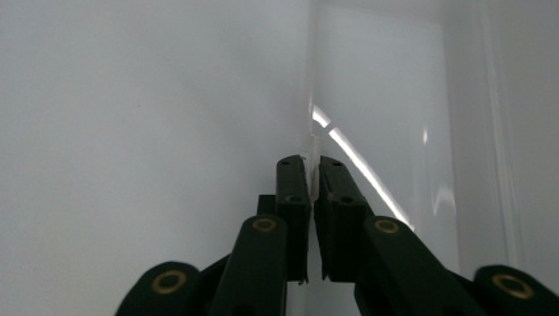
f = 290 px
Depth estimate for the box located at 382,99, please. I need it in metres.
0.130 metres or so.
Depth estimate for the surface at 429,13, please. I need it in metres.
0.144 metres or so.
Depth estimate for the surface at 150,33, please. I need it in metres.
0.125 metres or so.
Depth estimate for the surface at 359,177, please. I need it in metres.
0.117 metres or so.
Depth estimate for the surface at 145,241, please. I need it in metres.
0.105 metres or so.
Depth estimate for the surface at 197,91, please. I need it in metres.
0.121 metres or so.
